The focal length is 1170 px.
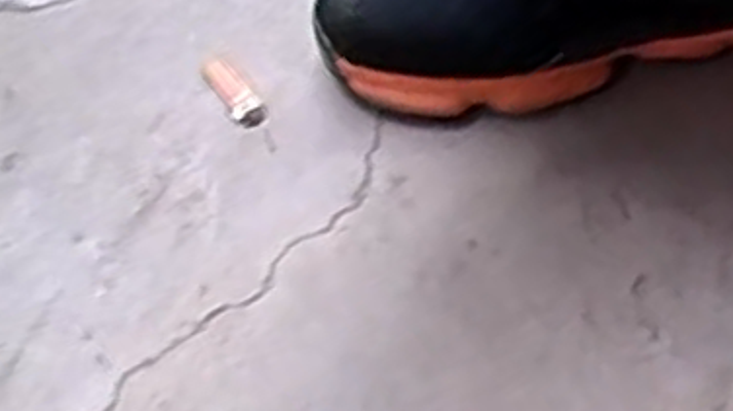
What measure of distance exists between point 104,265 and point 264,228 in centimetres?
7.2

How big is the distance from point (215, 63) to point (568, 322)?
0.220m

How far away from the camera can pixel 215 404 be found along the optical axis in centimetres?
47.7

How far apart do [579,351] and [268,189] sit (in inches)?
6.31

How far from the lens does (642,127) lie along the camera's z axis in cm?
54.0

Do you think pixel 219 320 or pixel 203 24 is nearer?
pixel 219 320

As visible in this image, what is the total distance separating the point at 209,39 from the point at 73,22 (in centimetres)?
7.6

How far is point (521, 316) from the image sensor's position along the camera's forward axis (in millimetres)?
486

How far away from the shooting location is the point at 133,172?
1.809 feet

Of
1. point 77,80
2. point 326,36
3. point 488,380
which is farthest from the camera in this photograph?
point 77,80

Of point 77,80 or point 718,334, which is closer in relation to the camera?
point 718,334

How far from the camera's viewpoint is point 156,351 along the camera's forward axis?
1.625ft

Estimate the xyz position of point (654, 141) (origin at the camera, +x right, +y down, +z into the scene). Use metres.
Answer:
(0.132, -0.030, 0.534)

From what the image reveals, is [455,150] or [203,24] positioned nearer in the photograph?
[455,150]

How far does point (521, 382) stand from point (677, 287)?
0.261ft

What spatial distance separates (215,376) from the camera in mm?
484

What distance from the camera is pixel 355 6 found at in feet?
1.720

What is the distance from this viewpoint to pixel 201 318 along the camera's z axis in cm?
50.3

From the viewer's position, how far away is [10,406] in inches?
19.17

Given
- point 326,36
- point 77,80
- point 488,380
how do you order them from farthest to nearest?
point 77,80
point 326,36
point 488,380

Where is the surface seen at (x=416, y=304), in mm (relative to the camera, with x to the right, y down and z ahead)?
(21, 42, 497)

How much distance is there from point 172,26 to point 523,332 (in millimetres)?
250

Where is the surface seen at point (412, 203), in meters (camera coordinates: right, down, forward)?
(0.021, -0.001, 0.525)
